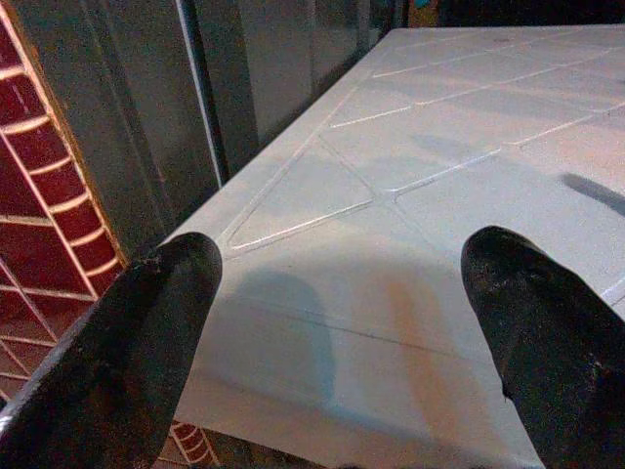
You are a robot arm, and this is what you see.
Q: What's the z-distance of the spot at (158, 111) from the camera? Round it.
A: 9 inches.
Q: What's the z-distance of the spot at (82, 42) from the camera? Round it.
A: 7 inches.
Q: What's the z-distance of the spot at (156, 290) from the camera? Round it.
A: 3 inches.
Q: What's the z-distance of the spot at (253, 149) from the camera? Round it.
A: 12 inches.
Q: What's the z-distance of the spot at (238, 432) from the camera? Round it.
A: 5 inches.
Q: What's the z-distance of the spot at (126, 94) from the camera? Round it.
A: 8 inches.
